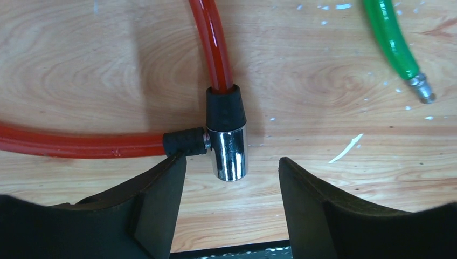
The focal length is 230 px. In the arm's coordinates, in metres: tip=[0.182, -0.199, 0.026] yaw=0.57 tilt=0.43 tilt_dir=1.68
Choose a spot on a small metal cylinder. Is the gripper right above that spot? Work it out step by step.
Small metal cylinder: pixel (229, 144)
Spot straight below the gripper: (231, 160)
Error right in the picture ≈ -0.002 m
Error up in the picture ≈ 0.013 m
Picture right, in the arm's axes = (cos(yaw), sin(yaw)) = (cos(0.57), sin(0.57)) = (0.842, 0.540)
Picture up, in the arm's axes = (-sin(yaw), cos(yaw)) = (-0.540, 0.842)
Move = error right * picture right + error up * picture up = -0.002 * (0.842, 0.540) + 0.013 * (-0.540, 0.842) = (-0.009, 0.010) m
Goal = tip + move = (0.182, -0.199) + (-0.009, 0.010) = (0.173, -0.189) m
Distance to move = sqrt((-0.009)^2 + 0.010^2) = 0.013 m
Lined up (within 0.02 m)? 0.013 < 0.02, so yes
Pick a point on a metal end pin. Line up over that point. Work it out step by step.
Metal end pin: pixel (417, 82)
Spot straight below the gripper: (231, 160)
Error right in the picture ≈ 0.128 m
Error up in the picture ≈ 0.044 m
Picture right, in the arm's axes = (cos(yaw), sin(yaw)) = (cos(0.57), sin(0.57)) = (0.842, 0.540)
Picture up, in the arm's axes = (-sin(yaw), cos(yaw)) = (-0.540, 0.842)
Move = error right * picture right + error up * picture up = 0.128 * (0.842, 0.540) + 0.044 * (-0.540, 0.842) = (0.084, 0.106) m
Goal = tip + move = (0.182, -0.199) + (0.084, 0.106) = (0.266, -0.093) m
Distance to move = sqrt(0.084^2 + 0.106^2) = 0.135 m
Lined up before moving (within 0.02 m)? 0.135 >= 0.02, so no
